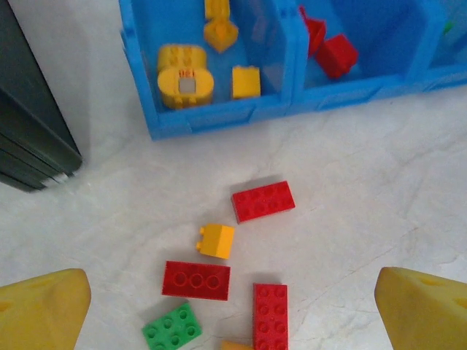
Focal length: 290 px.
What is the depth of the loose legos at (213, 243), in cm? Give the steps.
Real span ≈ 3.2 cm
Edges: (211, 256), (218, 224)
Apparent span = √((218 − 211)² + (256 − 224)²) = 33 px
Depth = focal length × real span ÷ apparent span = 290 × 3.2 ÷ 33 = 28.1 cm
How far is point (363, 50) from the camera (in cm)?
38.4
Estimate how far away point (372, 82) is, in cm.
32.3
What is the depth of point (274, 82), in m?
0.309
